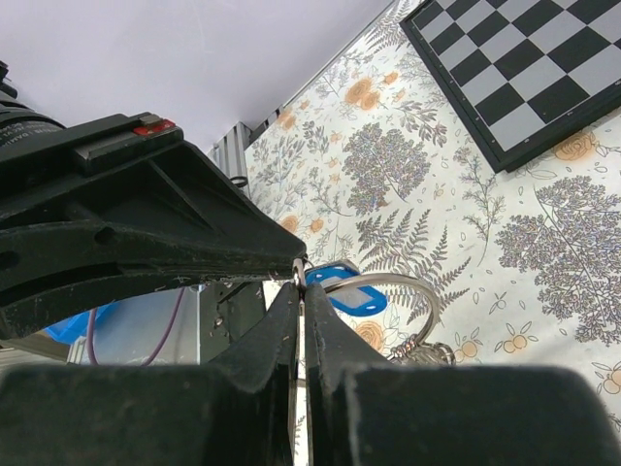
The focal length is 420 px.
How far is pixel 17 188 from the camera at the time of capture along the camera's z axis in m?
0.155

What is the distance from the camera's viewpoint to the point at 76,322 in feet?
2.661

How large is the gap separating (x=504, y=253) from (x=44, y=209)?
31.3cm

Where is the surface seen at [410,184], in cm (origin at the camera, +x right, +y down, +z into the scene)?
(10.5, -5.0, 44.0)

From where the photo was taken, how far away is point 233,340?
20.32 inches

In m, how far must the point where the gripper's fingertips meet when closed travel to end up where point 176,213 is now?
0.070

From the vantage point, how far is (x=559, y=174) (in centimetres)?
33.4

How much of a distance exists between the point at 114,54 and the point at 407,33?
491 millimetres

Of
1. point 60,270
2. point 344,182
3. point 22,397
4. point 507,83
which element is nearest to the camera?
point 22,397

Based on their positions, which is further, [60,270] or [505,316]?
[505,316]

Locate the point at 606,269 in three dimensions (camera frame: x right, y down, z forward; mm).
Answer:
(199, 24, 281)

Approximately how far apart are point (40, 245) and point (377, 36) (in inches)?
23.52

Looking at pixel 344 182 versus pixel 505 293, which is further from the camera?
pixel 344 182

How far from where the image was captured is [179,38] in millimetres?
713

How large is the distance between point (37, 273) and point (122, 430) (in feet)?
0.478

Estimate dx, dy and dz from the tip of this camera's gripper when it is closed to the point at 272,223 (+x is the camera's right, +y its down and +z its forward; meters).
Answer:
(-0.015, -0.024, 0.045)

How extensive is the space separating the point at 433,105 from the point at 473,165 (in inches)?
4.34

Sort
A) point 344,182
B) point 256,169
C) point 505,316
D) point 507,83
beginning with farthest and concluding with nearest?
1. point 256,169
2. point 344,182
3. point 507,83
4. point 505,316

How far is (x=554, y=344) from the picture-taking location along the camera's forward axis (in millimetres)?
281

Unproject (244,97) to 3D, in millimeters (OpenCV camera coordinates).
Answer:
(-128, -260, 808)

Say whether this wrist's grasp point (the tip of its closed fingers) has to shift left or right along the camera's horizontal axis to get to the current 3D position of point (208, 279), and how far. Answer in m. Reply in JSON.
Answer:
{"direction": "left", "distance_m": 0.041}

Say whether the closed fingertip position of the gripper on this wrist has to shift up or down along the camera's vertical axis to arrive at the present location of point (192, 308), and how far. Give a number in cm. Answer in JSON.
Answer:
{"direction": "down", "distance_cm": 9.1}

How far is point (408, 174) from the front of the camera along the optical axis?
0.449 meters

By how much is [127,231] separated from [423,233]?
29.9cm

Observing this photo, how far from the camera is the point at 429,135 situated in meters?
0.455

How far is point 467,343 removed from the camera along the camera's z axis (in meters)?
0.322
